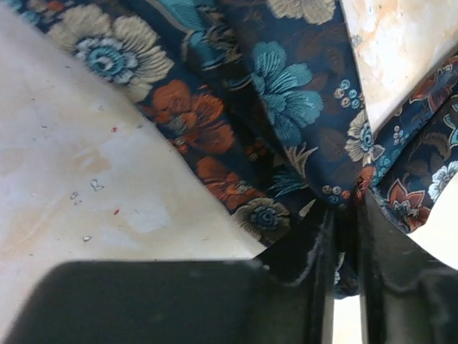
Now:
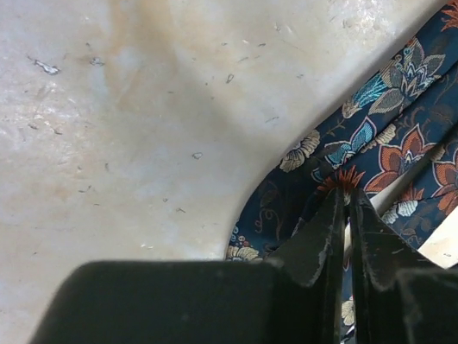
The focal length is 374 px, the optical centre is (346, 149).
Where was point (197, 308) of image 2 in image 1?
on the gripper
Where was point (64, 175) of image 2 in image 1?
out of view
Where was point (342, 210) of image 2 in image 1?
moved
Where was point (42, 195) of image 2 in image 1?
out of view
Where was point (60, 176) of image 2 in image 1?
out of view
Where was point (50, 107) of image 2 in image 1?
out of view
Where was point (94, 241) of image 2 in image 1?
out of view
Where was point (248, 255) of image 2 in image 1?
on the gripper
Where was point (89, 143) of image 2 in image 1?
out of view
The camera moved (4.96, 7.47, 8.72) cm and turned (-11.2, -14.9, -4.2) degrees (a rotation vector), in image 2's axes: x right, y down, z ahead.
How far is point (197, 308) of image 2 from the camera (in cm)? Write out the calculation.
Match in image 1: it moves with the camera, so can't triangulate
Depth by eye ≈ 3.8 cm
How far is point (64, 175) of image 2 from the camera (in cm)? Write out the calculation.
Match in image 1: out of view, so can't triangulate
Depth by eye ≈ 11.3 cm
